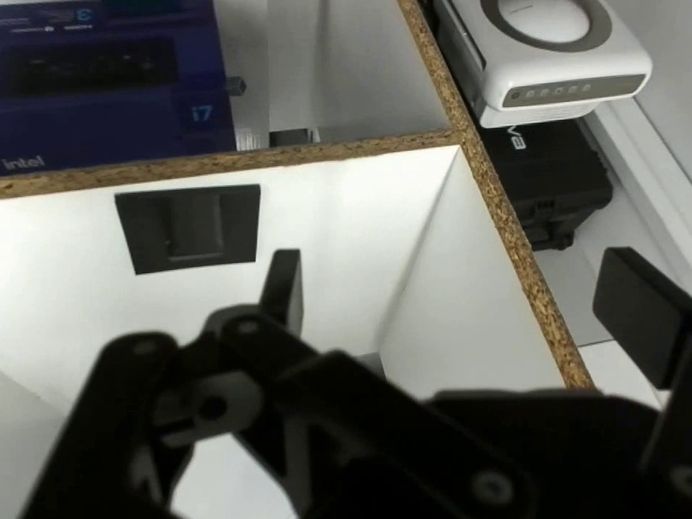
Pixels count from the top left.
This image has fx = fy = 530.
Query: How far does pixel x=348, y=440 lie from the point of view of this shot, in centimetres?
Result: Roughly 8.1 centimetres.
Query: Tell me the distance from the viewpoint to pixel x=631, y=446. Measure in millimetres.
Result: Roughly 83 millimetres.
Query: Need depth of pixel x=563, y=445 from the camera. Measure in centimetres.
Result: Roughly 8.3 centimetres.
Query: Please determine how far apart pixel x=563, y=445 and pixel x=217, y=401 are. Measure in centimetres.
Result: Roughly 6.3 centimetres.
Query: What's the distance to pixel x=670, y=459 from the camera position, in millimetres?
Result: Roughly 72 millimetres.
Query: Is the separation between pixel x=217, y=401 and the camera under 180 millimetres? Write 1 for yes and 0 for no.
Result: 1
